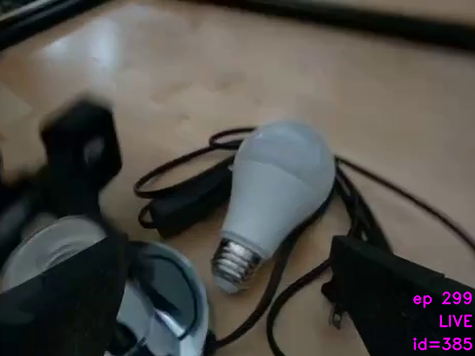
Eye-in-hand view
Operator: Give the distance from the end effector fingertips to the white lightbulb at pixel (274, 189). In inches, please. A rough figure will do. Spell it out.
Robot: three inches
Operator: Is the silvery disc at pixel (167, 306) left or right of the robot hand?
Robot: left
